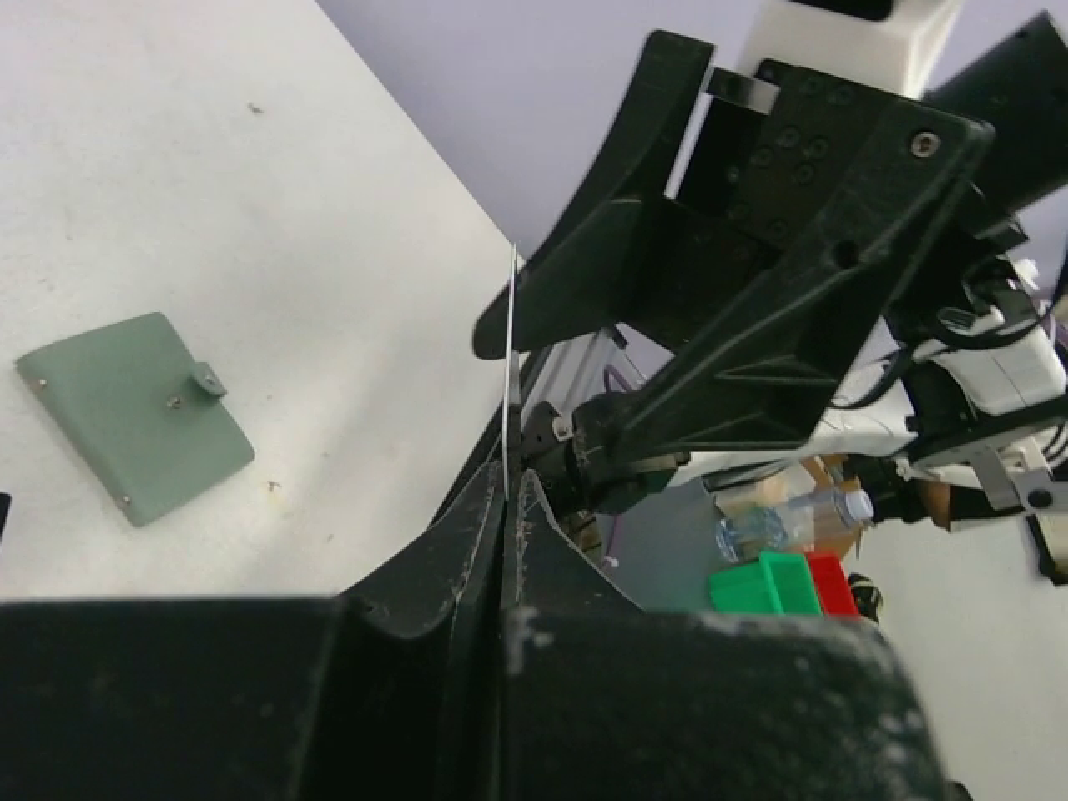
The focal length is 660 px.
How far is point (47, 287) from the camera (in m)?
0.36
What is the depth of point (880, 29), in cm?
18.7
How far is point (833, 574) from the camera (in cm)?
78.9
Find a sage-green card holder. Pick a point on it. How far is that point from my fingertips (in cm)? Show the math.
Where the fingertips would meet: pixel (508, 483), depth: about 14.9 cm
Sage-green card holder: pixel (124, 387), depth: about 35.9 cm
Forward = object depth - fingertip depth = 35.9 - 14.9 = 21.0 cm
Right of the fingertips: about -21.9 cm
Down from the fingertips: about -2.8 cm
Distance = sqrt(forward^2 + right^2 + down^2) = sqrt(21.0^2 + (-21.9)^2 + (-2.8)^2) = 30.5 cm
